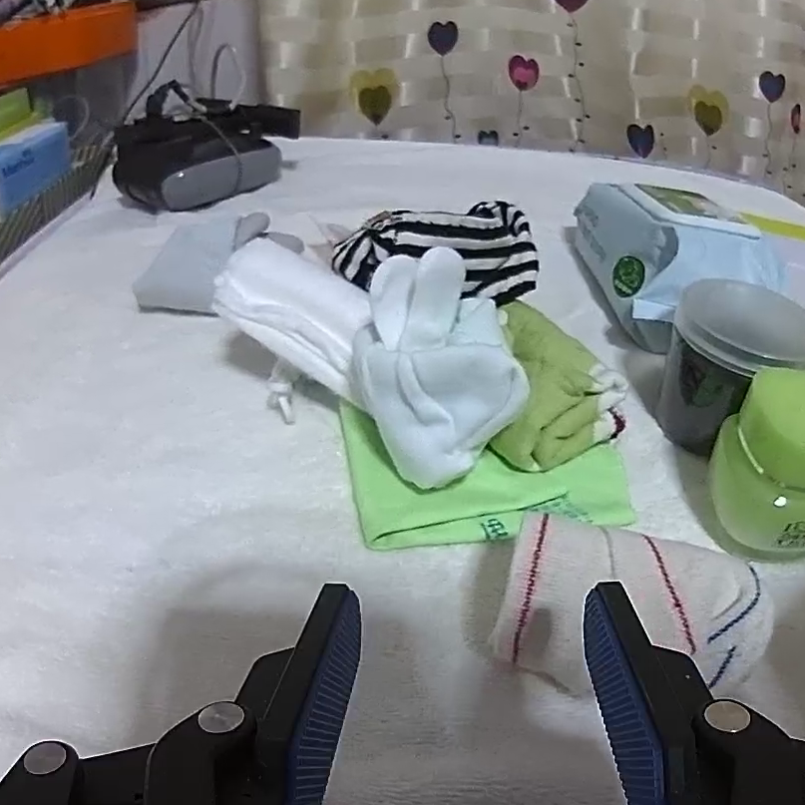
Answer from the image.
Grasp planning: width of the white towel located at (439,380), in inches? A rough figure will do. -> 2 in.
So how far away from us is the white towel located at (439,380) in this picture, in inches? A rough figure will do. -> 8 in.
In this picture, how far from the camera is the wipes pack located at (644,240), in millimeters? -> 309 mm.
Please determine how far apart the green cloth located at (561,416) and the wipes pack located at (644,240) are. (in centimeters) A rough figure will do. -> 14 cm.
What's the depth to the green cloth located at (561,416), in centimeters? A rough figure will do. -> 23 cm.
